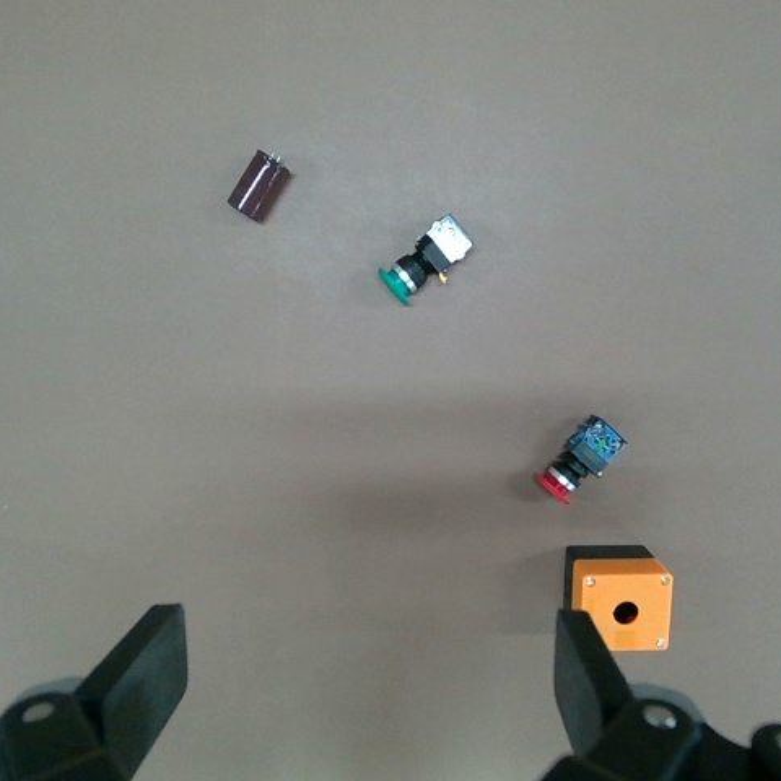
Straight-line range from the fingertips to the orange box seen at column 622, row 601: 17 inches.
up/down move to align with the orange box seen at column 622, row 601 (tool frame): Down by 6 inches.
